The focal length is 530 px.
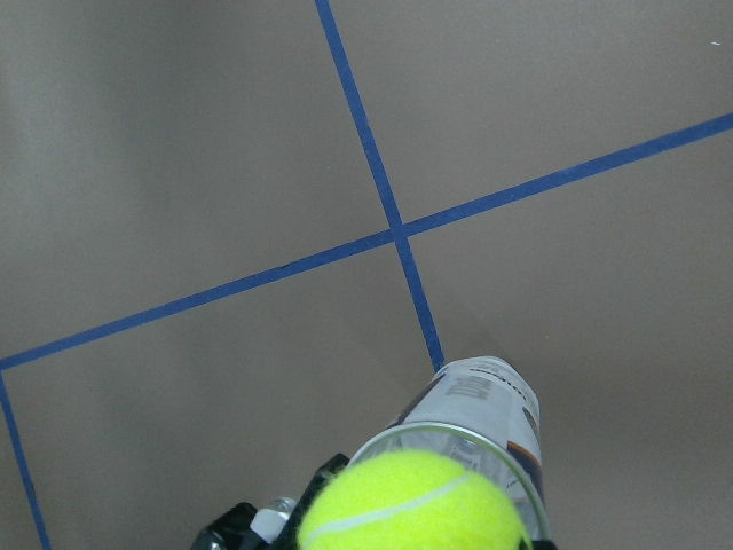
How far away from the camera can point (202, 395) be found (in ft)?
1.444

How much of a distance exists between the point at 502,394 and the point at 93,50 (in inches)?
16.95

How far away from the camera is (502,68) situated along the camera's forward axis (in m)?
0.371

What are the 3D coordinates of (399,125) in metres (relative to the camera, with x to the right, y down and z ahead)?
(0.024, -0.109, 0.390)

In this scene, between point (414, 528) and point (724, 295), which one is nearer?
point (414, 528)

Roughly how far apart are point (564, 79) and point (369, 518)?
0.327 metres

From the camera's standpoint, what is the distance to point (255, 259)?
0.423 metres

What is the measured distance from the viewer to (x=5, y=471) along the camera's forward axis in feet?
1.623

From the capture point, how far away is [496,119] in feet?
1.226

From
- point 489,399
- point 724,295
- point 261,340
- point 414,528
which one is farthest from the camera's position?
point 261,340

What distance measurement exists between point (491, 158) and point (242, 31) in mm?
220

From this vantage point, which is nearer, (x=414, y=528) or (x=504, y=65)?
(x=414, y=528)

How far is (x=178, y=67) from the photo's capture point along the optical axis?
431 millimetres

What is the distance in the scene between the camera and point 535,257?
1.219ft

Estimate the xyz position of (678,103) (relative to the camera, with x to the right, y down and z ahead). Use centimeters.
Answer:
(20.5, -11.1, 34.6)

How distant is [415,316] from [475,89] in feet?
0.555

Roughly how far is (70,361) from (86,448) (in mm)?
79

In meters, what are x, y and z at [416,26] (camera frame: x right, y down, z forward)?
(0.036, -0.179, 0.384)

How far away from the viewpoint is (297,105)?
408mm

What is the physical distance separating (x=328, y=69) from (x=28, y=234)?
309 millimetres

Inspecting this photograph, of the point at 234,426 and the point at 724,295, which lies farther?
the point at 234,426

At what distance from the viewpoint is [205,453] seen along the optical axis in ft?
1.450

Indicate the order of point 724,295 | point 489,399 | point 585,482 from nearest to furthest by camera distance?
point 489,399 → point 724,295 → point 585,482
